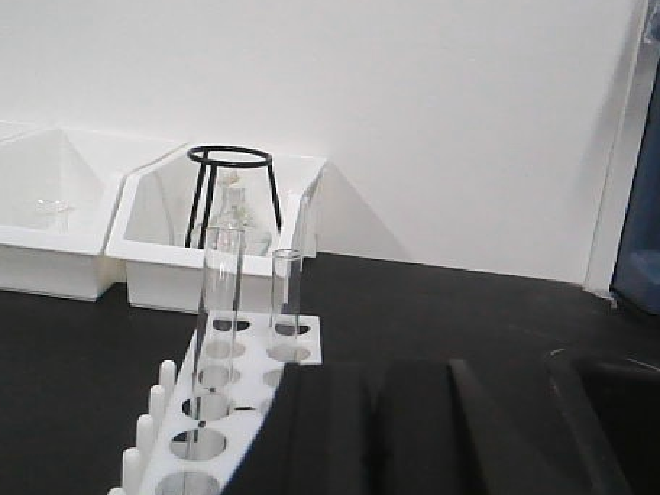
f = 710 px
### Please compute the straight-line distance between the surface at column 563, row 243 and the white rack at column 204, row 455.
[a] 0.42 m [b] 0.61 m [c] 0.29 m
[b]

### For this image, determine the depth of the white rack at column 204, row 455.
[a] 0.30 m [b] 0.16 m
[a]

### depth of the surface at column 563, row 243 relative to the surface at column 164, row 468, how much more
[a] 0.83 m [b] 0.52 m
[b]

